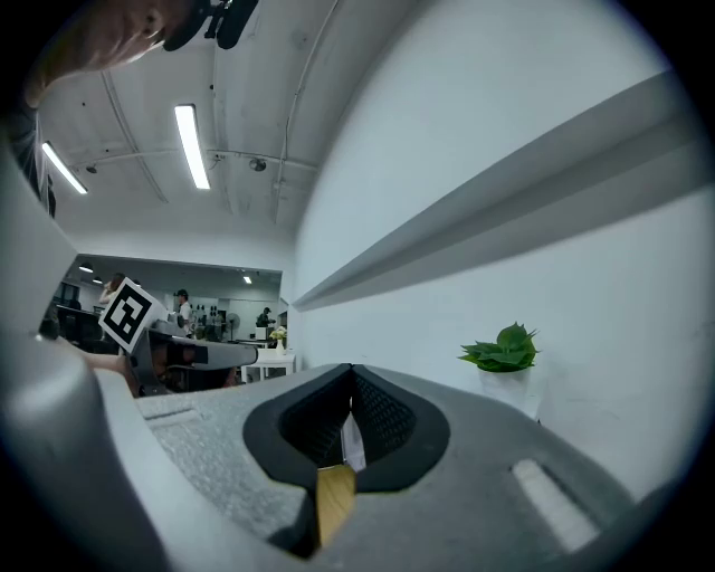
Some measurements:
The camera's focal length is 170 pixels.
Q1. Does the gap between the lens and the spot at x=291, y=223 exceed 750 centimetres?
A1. no

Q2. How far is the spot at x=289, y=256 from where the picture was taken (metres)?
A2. 3.123 metres

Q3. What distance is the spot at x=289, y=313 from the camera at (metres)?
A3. 3.018 metres

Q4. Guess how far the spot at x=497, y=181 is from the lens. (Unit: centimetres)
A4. 28.1 centimetres

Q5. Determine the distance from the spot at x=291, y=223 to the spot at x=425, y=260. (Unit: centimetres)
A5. 316.0 centimetres

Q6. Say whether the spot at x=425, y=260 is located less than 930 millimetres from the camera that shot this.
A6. yes

